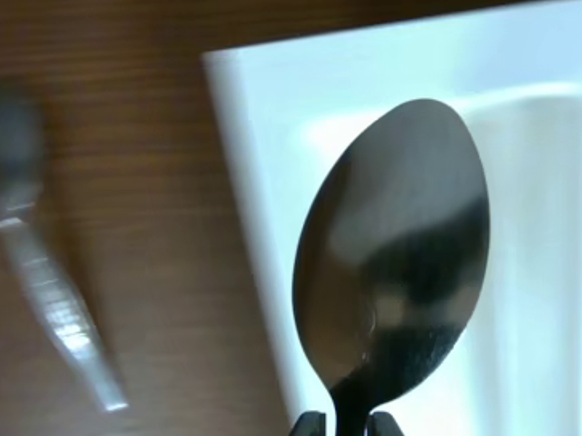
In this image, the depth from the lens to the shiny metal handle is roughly 20 cm.
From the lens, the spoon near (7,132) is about 18 cm away.
